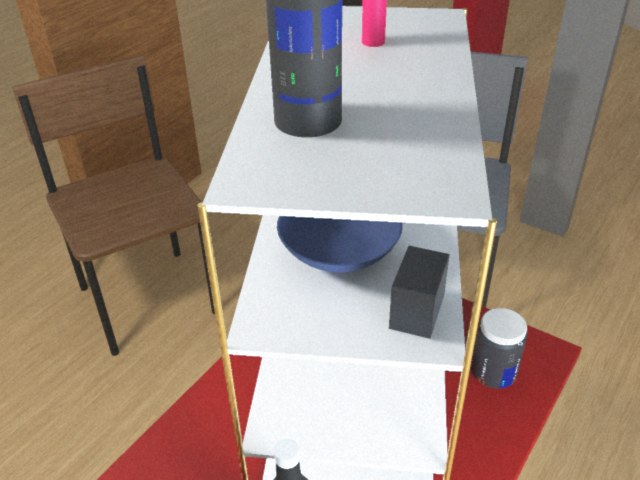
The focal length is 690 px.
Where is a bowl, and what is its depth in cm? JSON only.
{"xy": [338, 241], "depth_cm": 92.6}
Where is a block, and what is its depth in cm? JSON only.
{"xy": [418, 291], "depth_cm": 75.6}
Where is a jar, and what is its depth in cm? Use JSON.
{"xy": [499, 348], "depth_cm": 118.2}
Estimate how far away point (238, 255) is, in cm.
279.6
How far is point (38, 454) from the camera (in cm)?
209.9
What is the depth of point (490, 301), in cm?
256.9
